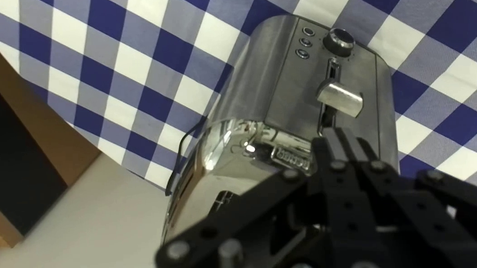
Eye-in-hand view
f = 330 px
Would pulling the silver lever to the right bring it closer to the centre of the photo?
[A] yes
[B] no
B
After a vertical flip of this frame, where would the round knob appear: left or right?
[A] left
[B] right
B
Should the camera swing left or right to carry the round knob away from the centre of the view?
[A] left
[B] right
A
